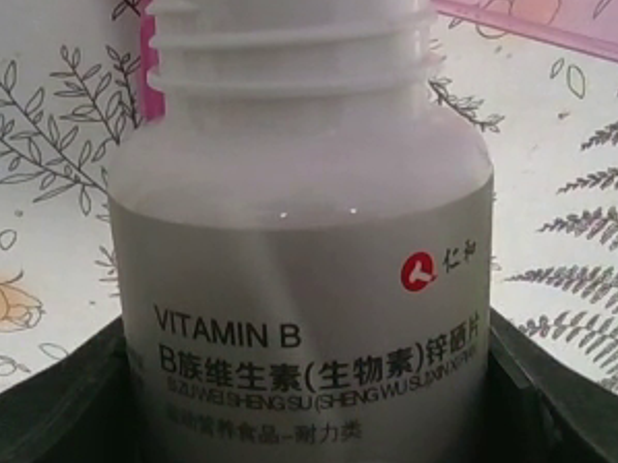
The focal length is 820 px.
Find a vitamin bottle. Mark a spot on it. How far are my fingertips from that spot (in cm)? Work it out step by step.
Where the fingertips would meet: pixel (315, 312), depth: about 14.9 cm
Vitamin bottle: pixel (302, 213), depth: about 8.6 cm
Forward = object depth - fingertip depth = 8.6 - 14.9 = -6.3 cm
Right of the fingertips: about -0.1 cm
Down from the fingertips: about -1.8 cm
Total distance = sqrt(forward^2 + right^2 + down^2) = sqrt((-6.3)^2 + (-0.1)^2 + (-1.8)^2) = 6.6 cm
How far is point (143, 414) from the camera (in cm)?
10.7
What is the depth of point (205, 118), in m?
0.092
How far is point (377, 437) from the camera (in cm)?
9.5
